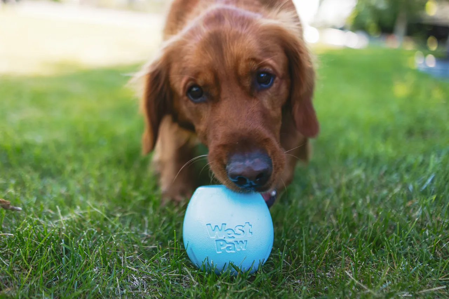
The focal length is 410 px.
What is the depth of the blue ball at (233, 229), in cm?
40.2
